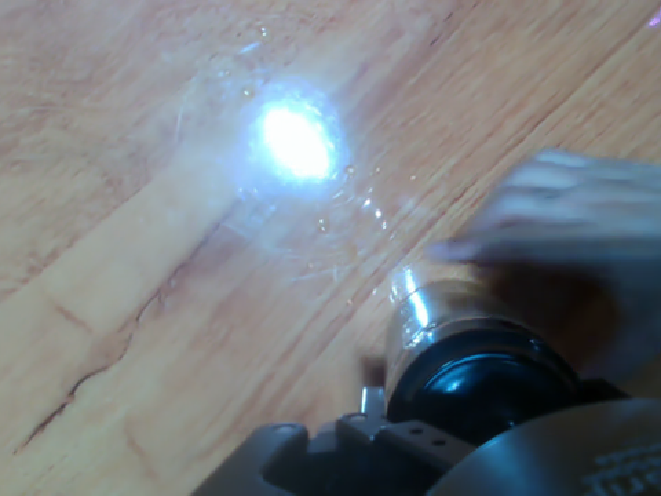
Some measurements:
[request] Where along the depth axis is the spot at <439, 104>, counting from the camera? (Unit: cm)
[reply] Approximately 29 centimetres.
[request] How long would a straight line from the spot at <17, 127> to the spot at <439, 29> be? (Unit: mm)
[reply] The distance is about 204 millimetres.
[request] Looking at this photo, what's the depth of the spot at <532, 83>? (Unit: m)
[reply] Approximately 0.29 metres.
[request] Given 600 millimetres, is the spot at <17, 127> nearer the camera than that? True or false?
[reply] True
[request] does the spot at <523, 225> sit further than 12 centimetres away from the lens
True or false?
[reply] True
